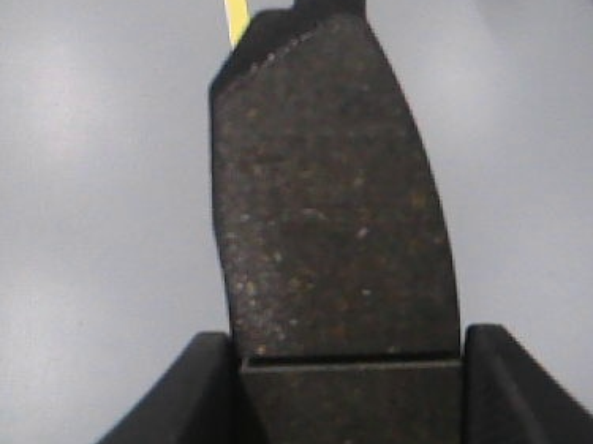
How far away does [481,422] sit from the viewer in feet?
0.352

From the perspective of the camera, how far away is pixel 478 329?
0.379ft

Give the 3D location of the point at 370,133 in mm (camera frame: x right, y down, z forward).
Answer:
(10, -12, 106)

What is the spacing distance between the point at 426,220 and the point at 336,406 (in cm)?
2.9

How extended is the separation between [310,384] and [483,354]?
0.024 m

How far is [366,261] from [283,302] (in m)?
0.013

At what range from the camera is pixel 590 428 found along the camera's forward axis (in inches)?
3.44

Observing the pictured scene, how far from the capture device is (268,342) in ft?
0.360

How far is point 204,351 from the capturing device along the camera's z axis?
0.111 meters

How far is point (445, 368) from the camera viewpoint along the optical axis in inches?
4.26

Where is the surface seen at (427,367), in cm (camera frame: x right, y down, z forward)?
(1.8, 2.0, 10.8)

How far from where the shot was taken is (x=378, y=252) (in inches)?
4.24

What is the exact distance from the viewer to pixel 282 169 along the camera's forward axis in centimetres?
10.7

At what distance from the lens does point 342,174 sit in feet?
0.350

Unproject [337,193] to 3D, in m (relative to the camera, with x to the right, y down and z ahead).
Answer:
(0.006, -0.004, 0.107)
